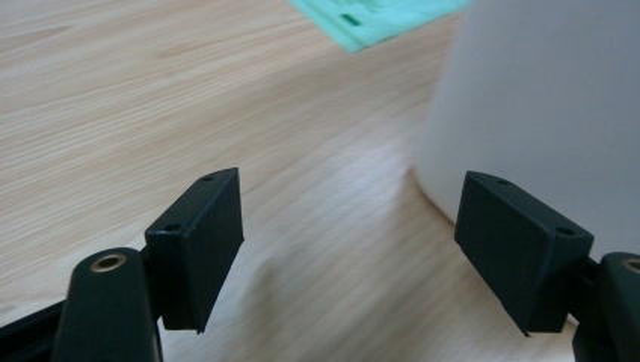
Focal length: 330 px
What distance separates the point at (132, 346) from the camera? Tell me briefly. 0.046 metres from the camera.
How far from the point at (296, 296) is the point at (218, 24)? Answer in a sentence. I get 0.169 metres.
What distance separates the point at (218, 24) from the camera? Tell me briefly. 0.200 metres.
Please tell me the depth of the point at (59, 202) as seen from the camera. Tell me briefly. 0.131 metres from the camera.
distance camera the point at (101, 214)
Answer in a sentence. I'd estimate 0.129 metres.
